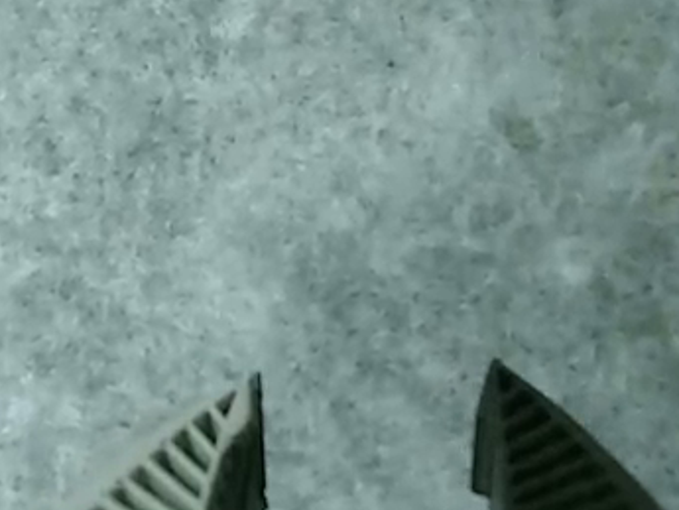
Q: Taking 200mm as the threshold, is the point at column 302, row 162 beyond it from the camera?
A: No.
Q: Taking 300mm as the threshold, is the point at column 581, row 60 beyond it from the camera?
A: No.
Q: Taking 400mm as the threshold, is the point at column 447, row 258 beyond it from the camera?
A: No.
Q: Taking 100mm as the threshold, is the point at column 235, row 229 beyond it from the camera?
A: Yes.
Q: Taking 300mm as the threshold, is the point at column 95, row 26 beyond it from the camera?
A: No.
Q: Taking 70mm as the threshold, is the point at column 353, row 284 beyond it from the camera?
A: Yes.
